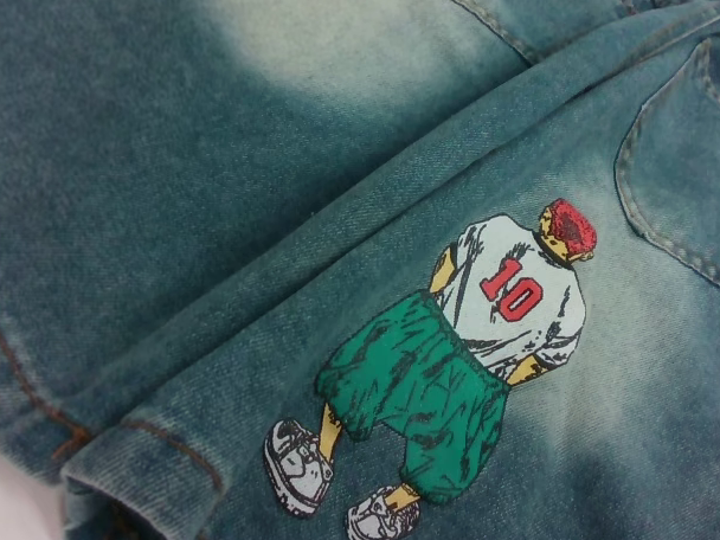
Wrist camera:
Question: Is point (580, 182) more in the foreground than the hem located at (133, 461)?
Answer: No

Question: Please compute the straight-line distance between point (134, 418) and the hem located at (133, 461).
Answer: 0.010 m

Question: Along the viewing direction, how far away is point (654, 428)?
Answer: 0.256 m

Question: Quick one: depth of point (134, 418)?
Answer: 0.153 m

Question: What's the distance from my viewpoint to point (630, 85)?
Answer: 0.298 m

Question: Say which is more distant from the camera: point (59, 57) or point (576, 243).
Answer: Point (576, 243)

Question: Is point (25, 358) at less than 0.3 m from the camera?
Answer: Yes

